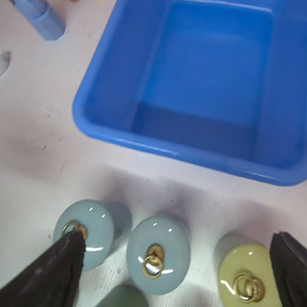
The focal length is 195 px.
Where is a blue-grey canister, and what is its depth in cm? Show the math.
Pixel: (98, 223)
Endpoints: (70, 205), (115, 248)
Apparent size = √((115 − 70)² + (248 − 205)²) = 62 px
True size ≈ 7.8 cm
Depth = focal length × true size ÷ apparent size = 195 × 7.8 ÷ 62 = 24.5 cm
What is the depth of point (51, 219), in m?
0.34
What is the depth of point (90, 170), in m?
0.36
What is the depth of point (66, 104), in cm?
40.8
